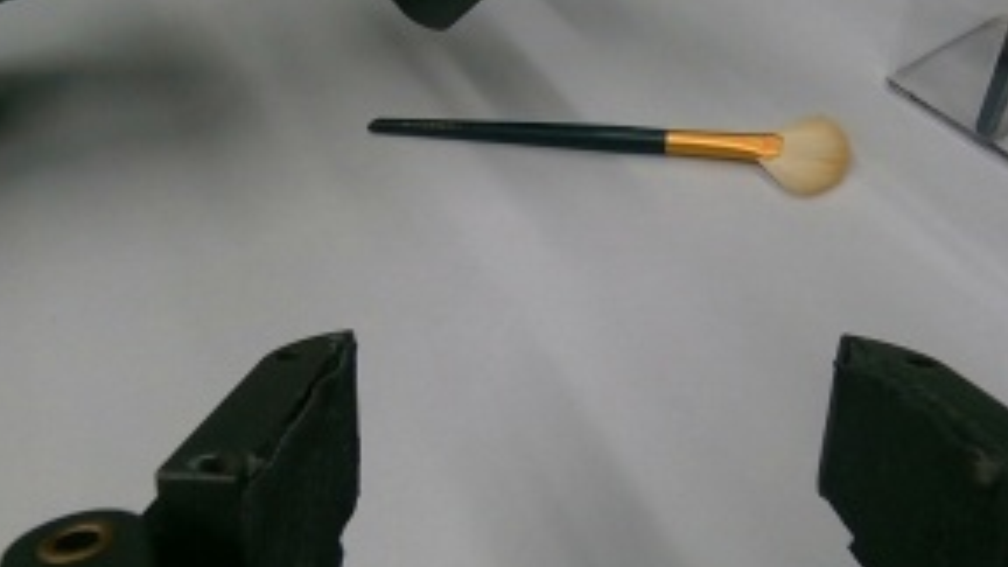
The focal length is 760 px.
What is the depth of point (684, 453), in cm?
18.7
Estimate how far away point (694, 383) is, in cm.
19.8
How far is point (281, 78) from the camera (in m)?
0.31
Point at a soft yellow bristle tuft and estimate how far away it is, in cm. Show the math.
Pixel: (810, 169)
Opposite edges: (790, 191), (829, 120)
Apparent span = sqrt((829 - 790)^2 + (191 - 120)^2) = 81 px
True span ≈ 2.5 cm
Distance from the camera = focal length * true span / apparent span = 760 * 2.5 / 81 = 23.5 cm
